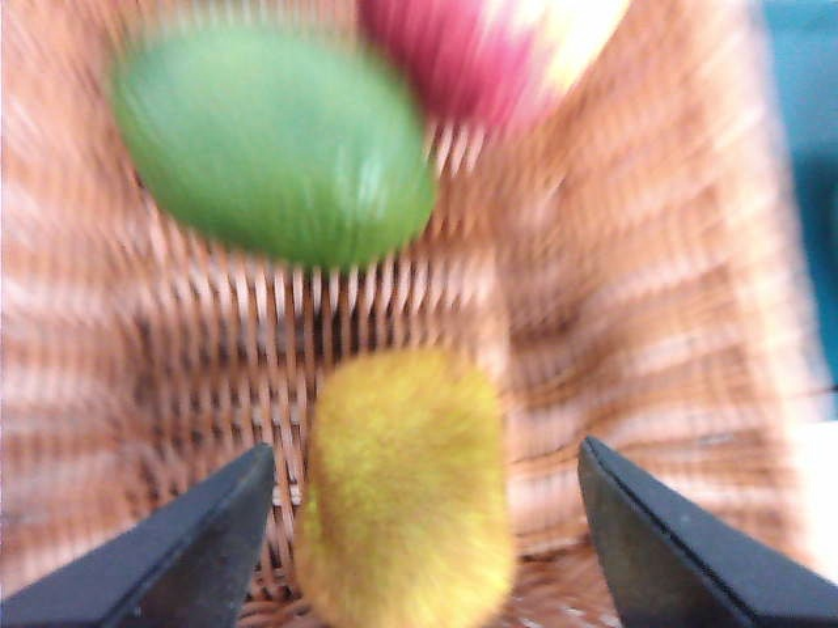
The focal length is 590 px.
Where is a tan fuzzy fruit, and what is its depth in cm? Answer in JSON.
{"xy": [407, 492], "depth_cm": 13.9}
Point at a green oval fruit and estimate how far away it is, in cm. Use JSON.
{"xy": [275, 144], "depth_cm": 13.8}
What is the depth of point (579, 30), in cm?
14.5
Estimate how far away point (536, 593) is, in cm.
16.7
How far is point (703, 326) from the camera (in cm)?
15.3
